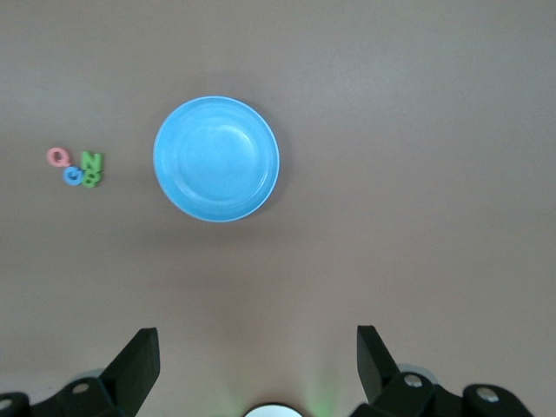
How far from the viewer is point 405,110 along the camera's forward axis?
52.4cm

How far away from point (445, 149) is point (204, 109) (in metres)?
0.388

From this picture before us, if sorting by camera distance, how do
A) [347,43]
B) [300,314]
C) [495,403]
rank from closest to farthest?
[495,403], [347,43], [300,314]

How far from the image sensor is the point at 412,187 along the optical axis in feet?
1.815

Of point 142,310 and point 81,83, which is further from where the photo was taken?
point 142,310

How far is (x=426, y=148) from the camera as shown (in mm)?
537

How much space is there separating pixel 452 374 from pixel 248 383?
394 millimetres

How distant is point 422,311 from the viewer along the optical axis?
0.609 metres

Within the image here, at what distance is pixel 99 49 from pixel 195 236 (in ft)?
1.091

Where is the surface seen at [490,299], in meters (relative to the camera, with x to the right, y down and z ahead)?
(0.378, 0.161, 0.598)

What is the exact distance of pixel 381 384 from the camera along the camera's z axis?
114 mm

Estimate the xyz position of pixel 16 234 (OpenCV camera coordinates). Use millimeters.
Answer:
(-473, 44, 599)

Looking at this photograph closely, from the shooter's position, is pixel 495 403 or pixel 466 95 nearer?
pixel 495 403

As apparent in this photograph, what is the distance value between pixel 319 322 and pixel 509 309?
34.4 cm

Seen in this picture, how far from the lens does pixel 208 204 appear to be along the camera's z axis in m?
0.561

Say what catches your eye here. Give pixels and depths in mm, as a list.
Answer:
- uppercase letters (73, 176): 563 mm
- blue plate (216, 159): 549 mm

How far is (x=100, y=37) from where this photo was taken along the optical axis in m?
0.513

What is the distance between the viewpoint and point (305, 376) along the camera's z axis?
652mm
